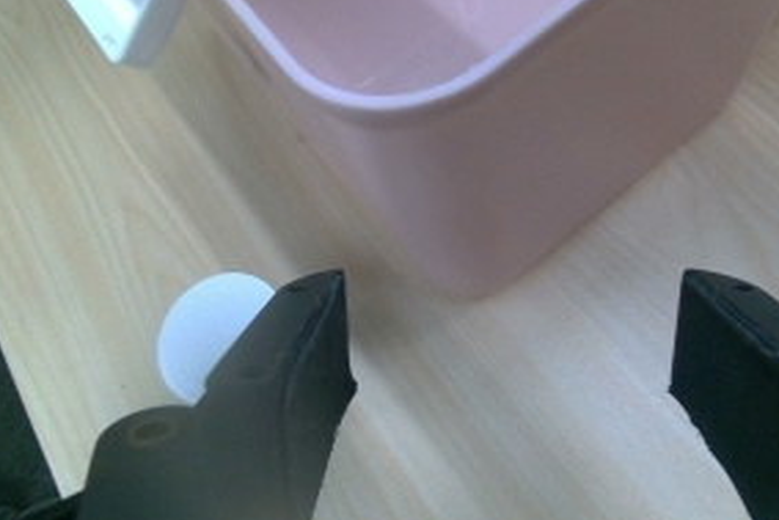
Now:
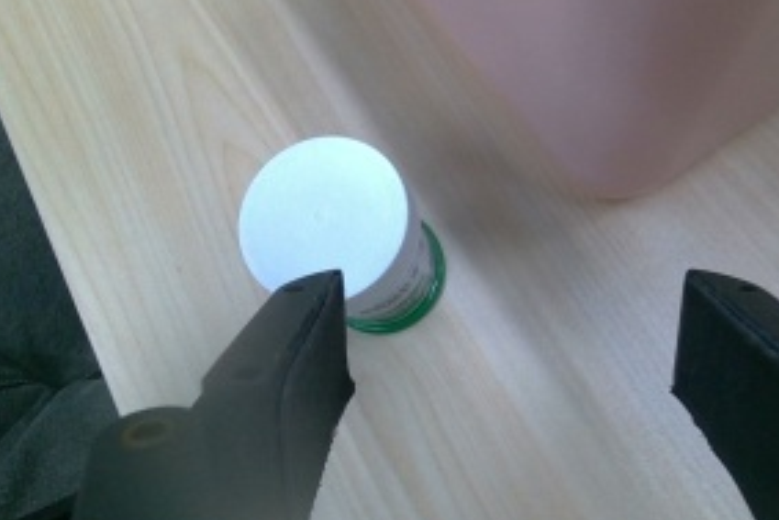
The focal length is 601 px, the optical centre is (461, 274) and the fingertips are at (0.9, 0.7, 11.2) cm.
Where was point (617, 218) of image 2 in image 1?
[483, 310]
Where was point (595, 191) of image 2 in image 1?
[465, 289]
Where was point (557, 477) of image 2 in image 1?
out of view
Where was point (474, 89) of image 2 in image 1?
[363, 213]
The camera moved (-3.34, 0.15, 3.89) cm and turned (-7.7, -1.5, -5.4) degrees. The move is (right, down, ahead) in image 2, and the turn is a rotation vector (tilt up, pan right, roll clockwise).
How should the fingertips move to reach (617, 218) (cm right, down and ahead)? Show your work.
Match in image 1: (483, 310)
Lens distortion: small
Corrected for the turn = (483, 310) rotated by (7.7, 1.5, 5.4) degrees = (499, 232)
Disparity in x = 499 - 617 = -118 px
Pixels from centre = 499 - 461 = 38 px
Depth = (focal length * move right - pixels from centre * move ahead) / disparity = (601 * (-3.34) - 38 * 3.89) / (-118) = (-2007.34 - 147.82) / (-118) = -2155.16 / (-118) = 18.3 cm
Right of the camera = (x - centre x) * depth / focal length = (617 - 461) * 18.3 / 601 = 4.8 cm
Down from the camera = (y - centre y) * depth / focal length = (218 - 274) * 18.3 / 601 = -1.7 cm
From the fingertips = (right, down, depth) - fingertips = (4.8, -1.7, 18.3) - (0.9, 0.7, 11.2) = (3.9, -2.4, 7.1) cm
Is that point where the fingertips would close? no
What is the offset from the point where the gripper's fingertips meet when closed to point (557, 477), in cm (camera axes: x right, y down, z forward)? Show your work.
Match in image 1: out of view, so can't triangulate
Depth by eye ~ 16.8 cm
Right of the camera = (x - centre x) * depth / focal length = (557 - 461) * 16.8 / 601 = 2.7 cm
Down from the camera = (y - centre y) * depth / focal length = (477 - 274) * 16.8 / 601 = 5.7 cm
From the fingertips = (right, down, depth) - fingertips = (2.7, 5.7, 16.8) - (0.9, 0.7, 11.2) = (1.8, 5.0, 5.6) cm
Is that point where the fingertips would close? no
